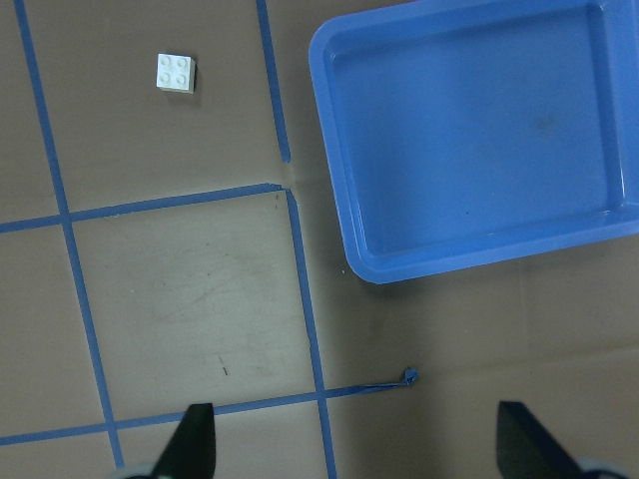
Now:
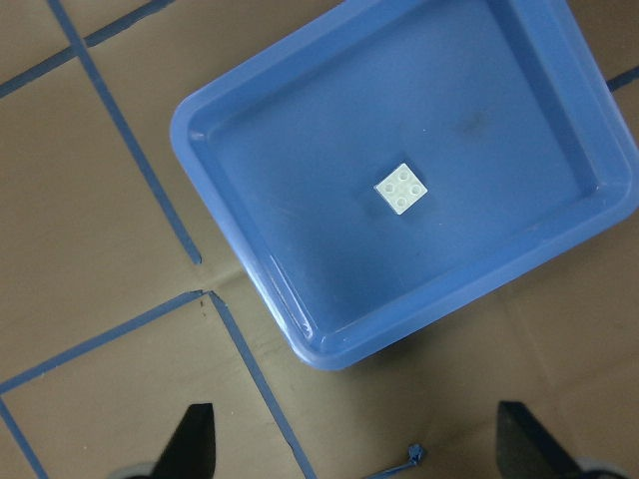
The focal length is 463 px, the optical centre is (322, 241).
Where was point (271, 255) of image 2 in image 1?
[349, 175]
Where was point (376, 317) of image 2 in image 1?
[417, 254]
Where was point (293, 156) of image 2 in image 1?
[395, 98]
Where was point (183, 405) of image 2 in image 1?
[230, 280]
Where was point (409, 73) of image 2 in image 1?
[511, 63]
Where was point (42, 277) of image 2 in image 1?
[146, 130]
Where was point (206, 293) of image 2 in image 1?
[283, 189]
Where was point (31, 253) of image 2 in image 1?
[144, 106]
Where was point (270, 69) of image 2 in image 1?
[409, 18]
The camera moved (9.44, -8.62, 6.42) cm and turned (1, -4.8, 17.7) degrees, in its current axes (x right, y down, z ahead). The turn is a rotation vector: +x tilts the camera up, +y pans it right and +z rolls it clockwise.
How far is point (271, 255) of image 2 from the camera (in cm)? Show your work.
Same point in image 1: (349, 175)
Lens distortion: small
Corrected for the turn = (349, 175) rotated by (-1, 4.8, -17.7) degrees = (367, 172)
Shift in x = 367 - 271 = 96 px
Pixels from centre = 367 - 322 = 45 px
Depth = (focal length * move right - pixels from centre * move ahead) / shift = (463 * 9.44 - 45 * 6.42) / 96 = (4370.72 - 288.9) / 96 = 4081.82 / 96 = 42.5 cm
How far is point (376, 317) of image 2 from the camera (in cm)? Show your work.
Same point in image 1: (417, 254)
Lens distortion: small
Corrected for the turn = (417, 254) rotated by (-1, 4.8, -17.7) degrees = (458, 226)
Shift in y = 226 - 317 = -91 px
Pixels from centre = 226 - 241 = -15 px
Depth = (focal length * move down - pixels from centre * move ahead) / shift = (463 * (-8.62) - (-15) * 6.42) / (-91) = (-3991.06 - (-96.3)) / (-91) = -3894.76 / (-91) = 42.8 cm
